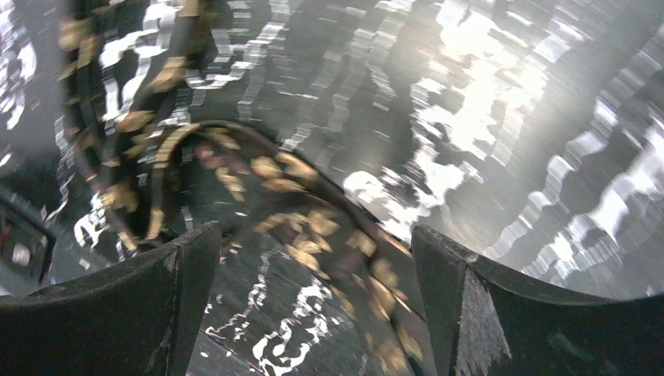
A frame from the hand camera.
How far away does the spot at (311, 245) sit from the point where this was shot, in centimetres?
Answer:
25 centimetres
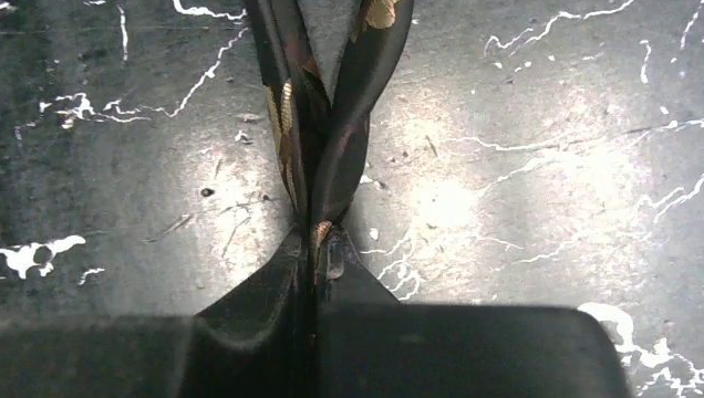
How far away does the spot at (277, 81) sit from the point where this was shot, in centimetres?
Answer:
14 centimetres
